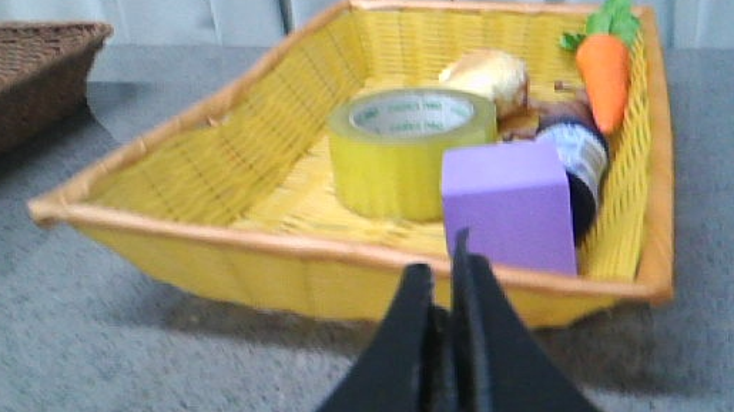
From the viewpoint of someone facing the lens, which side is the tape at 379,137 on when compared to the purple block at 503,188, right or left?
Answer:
right
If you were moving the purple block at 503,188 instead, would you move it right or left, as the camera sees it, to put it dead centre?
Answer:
left
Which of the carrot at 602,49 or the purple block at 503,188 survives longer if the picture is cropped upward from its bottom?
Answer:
the carrot
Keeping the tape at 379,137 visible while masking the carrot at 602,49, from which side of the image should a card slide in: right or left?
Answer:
right
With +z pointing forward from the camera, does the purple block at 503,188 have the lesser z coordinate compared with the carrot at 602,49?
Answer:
yes
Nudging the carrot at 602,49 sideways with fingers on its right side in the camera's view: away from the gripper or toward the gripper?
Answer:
toward the gripper
